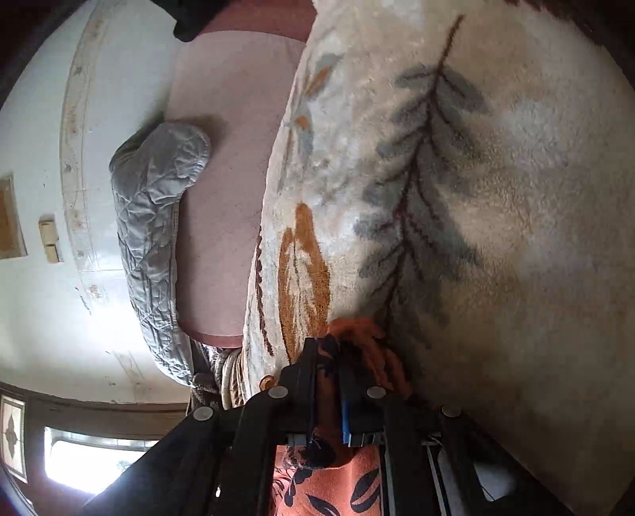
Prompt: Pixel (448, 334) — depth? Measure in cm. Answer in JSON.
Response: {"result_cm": 8.0}

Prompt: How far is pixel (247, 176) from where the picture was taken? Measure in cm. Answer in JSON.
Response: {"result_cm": 34.0}

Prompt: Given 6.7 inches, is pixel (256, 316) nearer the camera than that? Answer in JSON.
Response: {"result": false}

